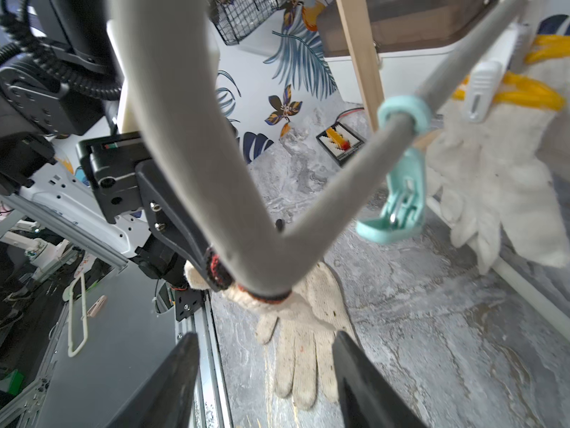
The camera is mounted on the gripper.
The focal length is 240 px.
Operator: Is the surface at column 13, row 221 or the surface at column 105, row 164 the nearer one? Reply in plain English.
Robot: Closer: the surface at column 105, row 164
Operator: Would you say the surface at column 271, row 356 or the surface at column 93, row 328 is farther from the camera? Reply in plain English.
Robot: I think the surface at column 93, row 328.
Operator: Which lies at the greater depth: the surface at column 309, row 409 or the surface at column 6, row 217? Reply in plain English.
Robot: the surface at column 6, row 217
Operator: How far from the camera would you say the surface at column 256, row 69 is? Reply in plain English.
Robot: Around 69.8 cm.
